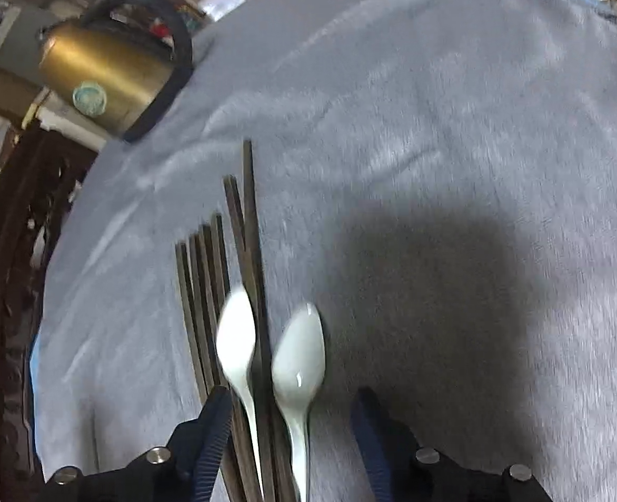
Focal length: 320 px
Under 30 cm from the camera, the spot at (346, 79)? (yes/no)
yes
I want to know how far the grey tablecloth at (493, 149) is from the camera. Reply in plain English.
Close to 12.1 cm.
Depth of the spot at (283, 436) from the viewer? Reply in plain English.
It's about 12.2 cm away.
Straight-line distance, the grey tablecloth at (493, 149) to the spot at (283, 436)? Reply in plain English.
About 15.6 cm.
i need the depth for the spot at (250, 111)
Reply in plain English.
23.0 cm.
Depth estimate for the spot at (276, 49), please. Reply in plain English.
Maybe 25.6 cm.
How far from the camera would you say the spot at (121, 354) is? Reply in plain English.
Depth: 21.7 cm.
From the spot at (161, 96), how far is the spot at (346, 79)? Reply in plain English.
27.4 cm or so.
